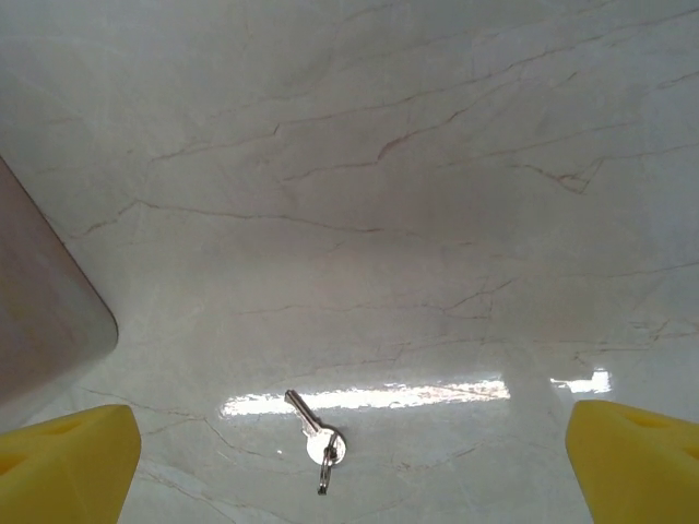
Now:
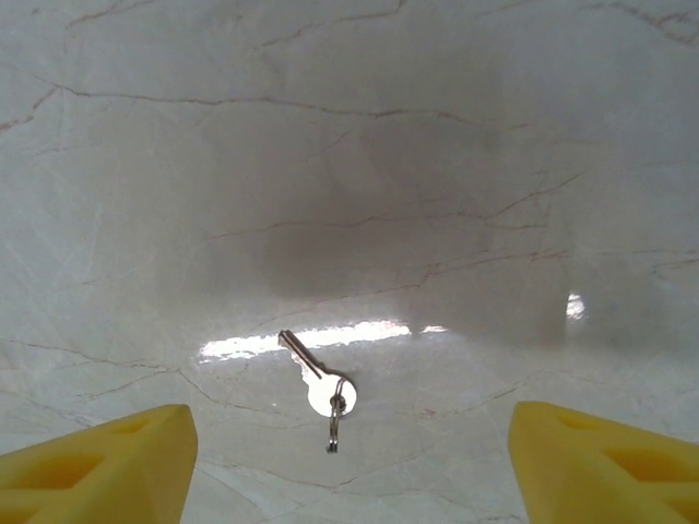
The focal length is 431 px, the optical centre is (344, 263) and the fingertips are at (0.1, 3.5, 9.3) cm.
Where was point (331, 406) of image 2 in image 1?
[324, 455]
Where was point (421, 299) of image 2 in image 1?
[396, 370]
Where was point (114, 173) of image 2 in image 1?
[170, 262]
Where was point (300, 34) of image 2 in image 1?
[309, 174]
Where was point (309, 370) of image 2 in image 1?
[308, 424]
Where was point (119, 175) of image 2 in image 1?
[173, 264]
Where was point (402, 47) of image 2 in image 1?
[380, 186]
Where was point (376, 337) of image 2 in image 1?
[361, 399]
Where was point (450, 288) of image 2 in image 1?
[419, 363]
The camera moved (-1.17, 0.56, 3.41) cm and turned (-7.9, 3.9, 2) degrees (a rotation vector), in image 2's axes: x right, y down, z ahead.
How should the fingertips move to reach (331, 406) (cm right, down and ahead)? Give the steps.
Match in image 1: (324, 455)
Lens distortion: small
With the camera's turn undone = (324, 455) rotated by (7.9, -3.9, -2) degrees = (302, 389)
Shift in x = 302 - 331 = -29 px
Pixels from centre = 302 - 344 = -42 px
Depth = (focal length * move right - pixels from centre * move ahead) / shift = (431 * (-1.17) - (-42) * 3.41) / (-29) = (-504.27 - (-143.22)) / (-29) = -361.05 / (-29) = 12.5 cm
Right of the camera = (x - centre x) * depth / focal length = (331 - 344) * 12.5 / 431 = -0.4 cm
Down from the camera = (y - centre y) * depth / focal length = (406 - 263) * 12.5 / 431 = 4.1 cm
From the fingertips = (right, down, depth) - fingertips = (-0.4, 4.1, 12.5) - (0.1, 3.5, 9.3) = (-0.5, 0.6, 3.2) cm
Between the fingers? no
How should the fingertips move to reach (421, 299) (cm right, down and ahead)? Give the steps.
Match in image 1: (396, 370)
Lens distortion: small
With the camera's turn undone = (396, 370) rotated by (7.9, -3.9, -2) degrees = (368, 307)
Shift in x = 368 - 421 = -53 px
Pixels from centre = 368 - 344 = 24 px
Depth = (focal length * move right - pixels from centre * move ahead) / shift = (431 * (-1.17) - 24 * 3.41) / (-53) = (-504.27 - 81.84) / (-53) = -586.11 / (-53) = 11.1 cm
Right of the camera = (x - centre x) * depth / focal length = (421 - 344) * 11.1 / 431 = 2.0 cm
Down from the camera = (y - centre y) * depth / focal length = (299 - 263) * 11.1 / 431 = 0.9 cm
From the fingertips = (right, down, depth) - fingertips = (2.0, 0.9, 11.1) - (0.1, 3.5, 9.3) = (1.9, -2.6, 1.8) cm
Between the fingers? no
